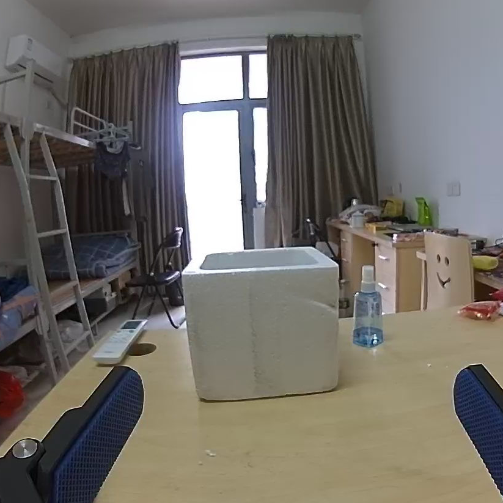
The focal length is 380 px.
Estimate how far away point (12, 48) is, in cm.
219.5
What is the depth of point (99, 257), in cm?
295.9
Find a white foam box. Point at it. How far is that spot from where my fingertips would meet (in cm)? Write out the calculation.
Where the fingertips would meet: at (296, 356), depth ≈ 13.1 cm
White foam box: at (263, 322), depth ≈ 41.9 cm
Ahead = object depth − fingertip depth = 41.9 − 13.1 = 28.8 cm
Right of the fingertips ≈ -3.8 cm
Down from the fingertips ≈ 3.7 cm
Straight-line distance = √(ahead² + right² + down²) = √(28.8² + (-3.8)² + 3.7²) = 29.3 cm
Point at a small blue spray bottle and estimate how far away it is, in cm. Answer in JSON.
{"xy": [368, 310], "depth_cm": 58.7}
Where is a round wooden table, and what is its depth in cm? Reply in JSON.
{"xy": [325, 475], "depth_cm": 29.5}
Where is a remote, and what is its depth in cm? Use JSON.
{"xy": [120, 340], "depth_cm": 57.6}
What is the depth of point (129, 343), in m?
0.571
